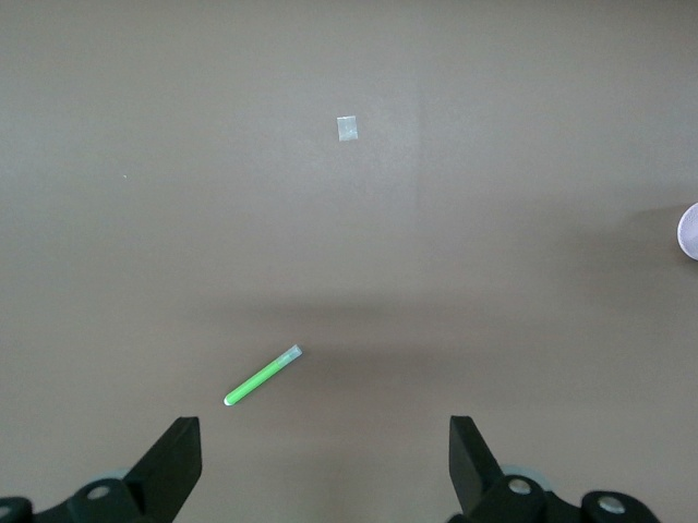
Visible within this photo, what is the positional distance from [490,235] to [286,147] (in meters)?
0.29

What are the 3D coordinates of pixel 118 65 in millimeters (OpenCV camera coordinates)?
(-301, -258, 539)

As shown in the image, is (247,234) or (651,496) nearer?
(247,234)

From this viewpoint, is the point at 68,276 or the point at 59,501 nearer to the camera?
the point at 68,276

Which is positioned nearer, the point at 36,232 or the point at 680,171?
the point at 680,171

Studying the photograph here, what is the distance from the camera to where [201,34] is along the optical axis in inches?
20.88

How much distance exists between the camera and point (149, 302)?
58.8 cm

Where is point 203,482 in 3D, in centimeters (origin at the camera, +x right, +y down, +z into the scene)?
(-22.3, 32.4, 62.8)

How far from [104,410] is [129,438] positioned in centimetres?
5.6

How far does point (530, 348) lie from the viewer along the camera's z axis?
0.58 m

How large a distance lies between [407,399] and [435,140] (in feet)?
1.17

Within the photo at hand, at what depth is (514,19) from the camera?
0.52m

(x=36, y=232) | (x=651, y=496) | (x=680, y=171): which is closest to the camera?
(x=680, y=171)

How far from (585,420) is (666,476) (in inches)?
5.94

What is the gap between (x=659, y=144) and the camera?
537 mm

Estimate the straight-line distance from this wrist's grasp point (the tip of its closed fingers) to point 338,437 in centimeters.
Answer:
48.5

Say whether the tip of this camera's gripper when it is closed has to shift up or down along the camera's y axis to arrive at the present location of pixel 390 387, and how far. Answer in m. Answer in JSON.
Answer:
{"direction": "down", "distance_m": 0.109}

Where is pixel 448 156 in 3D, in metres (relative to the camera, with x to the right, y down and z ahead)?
(0.125, -0.142, 0.546)

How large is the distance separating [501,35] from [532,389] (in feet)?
1.55

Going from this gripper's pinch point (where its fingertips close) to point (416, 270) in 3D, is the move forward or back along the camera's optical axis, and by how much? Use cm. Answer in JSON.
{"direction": "forward", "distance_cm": 40.7}

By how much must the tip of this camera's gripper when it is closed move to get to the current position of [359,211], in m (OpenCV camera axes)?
(0.020, -0.134, 0.396)

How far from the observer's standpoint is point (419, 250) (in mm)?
566

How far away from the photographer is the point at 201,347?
0.60 m

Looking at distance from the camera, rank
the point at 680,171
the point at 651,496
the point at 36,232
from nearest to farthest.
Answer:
the point at 680,171
the point at 36,232
the point at 651,496

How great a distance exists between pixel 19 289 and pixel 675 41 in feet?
3.03

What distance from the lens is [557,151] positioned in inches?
21.32

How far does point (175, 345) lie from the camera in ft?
1.96
